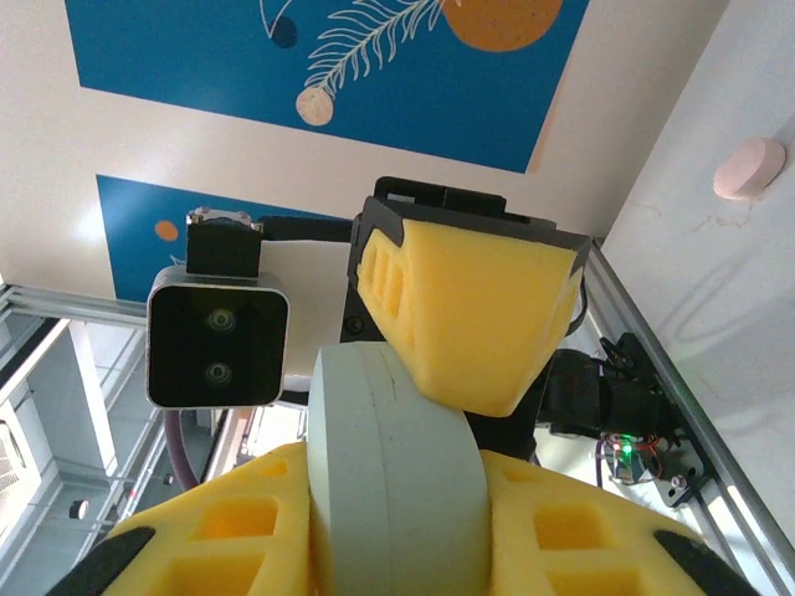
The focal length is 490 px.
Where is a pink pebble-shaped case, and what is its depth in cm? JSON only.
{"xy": [749, 168], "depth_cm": 42.9}
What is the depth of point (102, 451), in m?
4.210
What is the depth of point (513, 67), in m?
0.618
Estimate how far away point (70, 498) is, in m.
4.076
